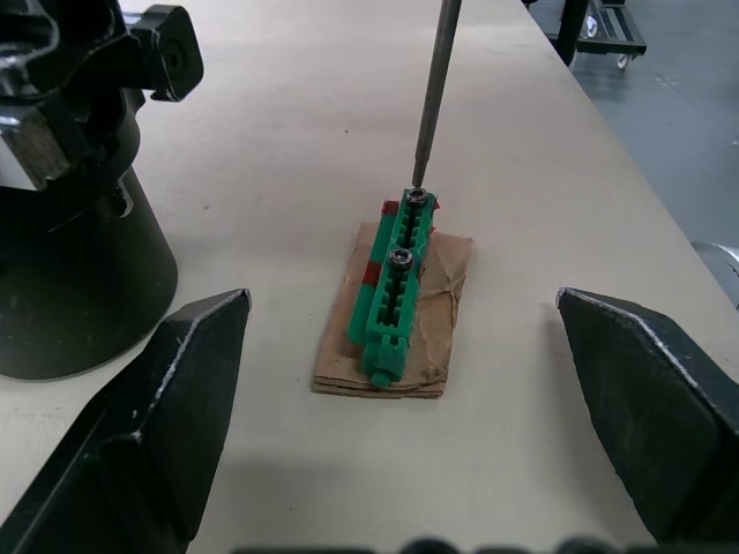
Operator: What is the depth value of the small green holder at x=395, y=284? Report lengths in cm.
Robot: Its depth is about 9.8 centimeters.
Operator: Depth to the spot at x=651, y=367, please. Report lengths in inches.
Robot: Maybe 2.7 inches.
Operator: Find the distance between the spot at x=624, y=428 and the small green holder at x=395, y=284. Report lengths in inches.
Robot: Looks like 1.9 inches.
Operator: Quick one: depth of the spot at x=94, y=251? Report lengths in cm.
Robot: The spot at x=94, y=251 sits about 8.4 centimeters away.
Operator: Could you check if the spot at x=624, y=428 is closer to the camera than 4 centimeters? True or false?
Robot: false
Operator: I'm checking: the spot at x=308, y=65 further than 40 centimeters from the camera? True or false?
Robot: false
